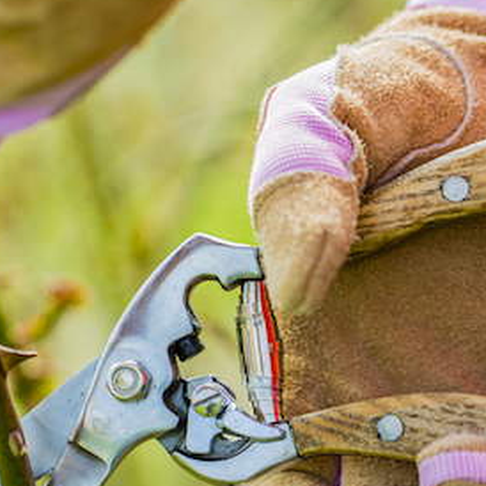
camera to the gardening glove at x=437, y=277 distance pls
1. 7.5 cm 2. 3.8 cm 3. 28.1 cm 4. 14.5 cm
3
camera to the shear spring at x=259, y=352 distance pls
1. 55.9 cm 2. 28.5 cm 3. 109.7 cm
2
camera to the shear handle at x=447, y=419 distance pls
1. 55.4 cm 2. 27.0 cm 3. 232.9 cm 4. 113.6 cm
2
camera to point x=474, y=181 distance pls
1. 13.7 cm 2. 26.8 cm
2
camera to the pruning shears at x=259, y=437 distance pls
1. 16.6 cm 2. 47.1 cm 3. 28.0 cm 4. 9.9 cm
3
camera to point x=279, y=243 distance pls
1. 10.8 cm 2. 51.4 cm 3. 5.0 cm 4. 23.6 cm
4
